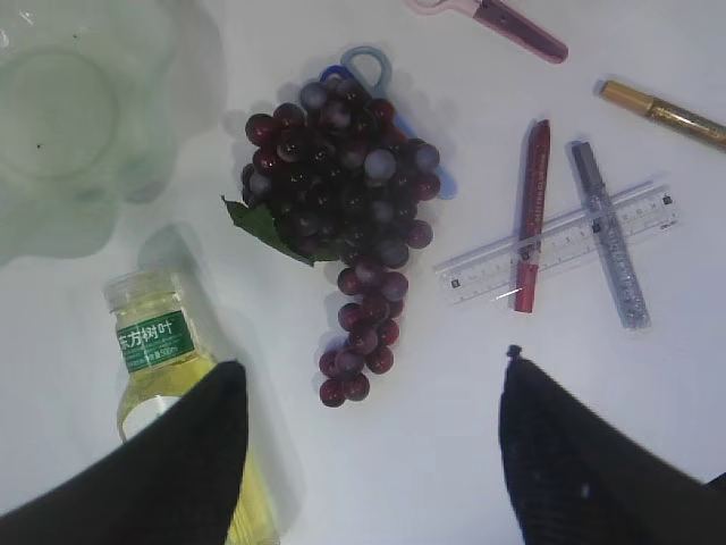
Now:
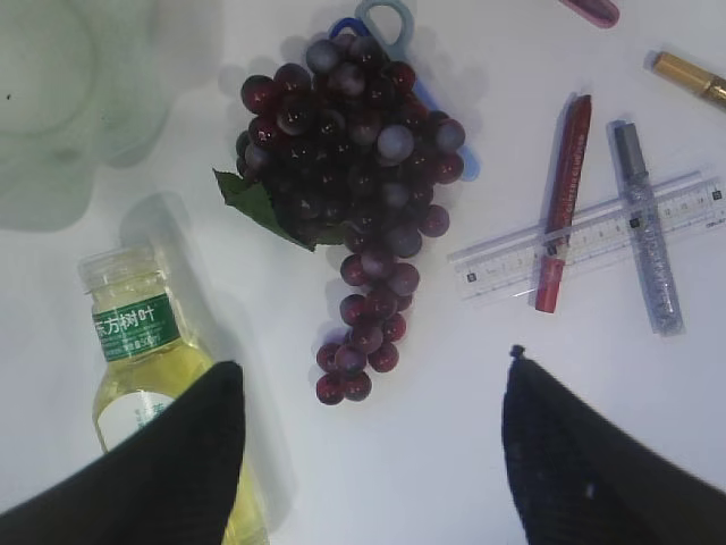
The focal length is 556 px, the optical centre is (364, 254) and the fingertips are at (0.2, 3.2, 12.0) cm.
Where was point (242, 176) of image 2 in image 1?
[246, 204]
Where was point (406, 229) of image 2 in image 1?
[394, 241]
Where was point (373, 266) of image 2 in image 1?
[366, 274]
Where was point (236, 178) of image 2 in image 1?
[241, 206]
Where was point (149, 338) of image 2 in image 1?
[167, 349]
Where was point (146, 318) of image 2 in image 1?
[165, 331]
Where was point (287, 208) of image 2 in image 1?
[288, 227]
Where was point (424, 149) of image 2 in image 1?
[406, 171]
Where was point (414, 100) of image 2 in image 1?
[394, 130]
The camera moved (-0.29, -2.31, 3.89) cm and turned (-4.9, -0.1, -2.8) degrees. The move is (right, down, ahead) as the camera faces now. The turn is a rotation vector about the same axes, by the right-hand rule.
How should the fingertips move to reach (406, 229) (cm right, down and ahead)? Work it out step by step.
In image 1: (394, 241)
Lens distortion: small
With the camera's turn undone = (394, 241) rotated by (4.9, 0.1, 2.8) degrees = (397, 195)
Shift in y = 195 - 229 = -34 px
Pixels from centre = 195 - 254 = -59 px
Depth = (focal length * move down - pixels from centre * move ahead) / shift = (556 * (-2.31) - (-59) * 3.89) / (-34) = (-1284.36 - (-229.51)) / (-34) = -1054.85 / (-34) = 31.0 cm
Right of the camera = (x - centre x) * depth / focal length = (406 - 364) * 31.0 / 556 = 2.3 cm
Down from the camera = (y - centre y) * depth / focal length = (229 - 254) * 31.0 / 556 = -1.4 cm
From the fingertips = (right, down, depth) - fingertips = (2.3, -1.4, 31.0) - (0.2, 3.2, 12.0) = (2.1, -4.6, 19.0) cm
Would closing now pinch that exact spot? no
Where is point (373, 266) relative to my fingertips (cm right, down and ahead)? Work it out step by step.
In image 1: (366, 274)
Lens distortion: small
With the camera's turn undone = (366, 274) rotated by (4.9, 0.1, 2.8) degrees = (367, 227)
Shift in y = 227 - 266 = -39 px
Pixels from centre = 227 - 254 = -27 px
Depth = (focal length * move down - pixels from centre * move ahead) / shift = (556 * (-2.31) - (-27) * 3.89) / (-39) = (-1284.36 - (-105.03)) / (-39) = -1179.33 / (-39) = 30.2 cm
Right of the camera = (x - centre x) * depth / focal length = (373 - 364) * 30.2 / 556 = 0.5 cm
Down from the camera = (y - centre y) * depth / focal length = (266 - 254) * 30.2 / 556 = 0.7 cm
From the fingertips = (right, down, depth) - fingertips = (0.5, 0.7, 30.2) - (0.2, 3.2, 12.0) = (0.3, -2.5, 18.2) cm
Would closing now pinch that exact spot? no
